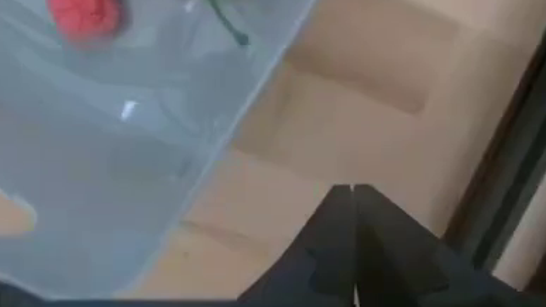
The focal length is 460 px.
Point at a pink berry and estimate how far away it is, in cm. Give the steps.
Pixel: (85, 6)
Endpoints: (51, 12), (119, 1)
Size in the image = √((119 − 51)² + (12 − 1)²) = 69 px
Real size ≈ 2.7 cm
Depth = focal length × real size / size in the image = 460 × 2.7 / 69 = 18.0 cm
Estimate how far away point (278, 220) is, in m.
0.23
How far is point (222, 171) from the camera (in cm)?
22.5
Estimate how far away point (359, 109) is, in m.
0.22
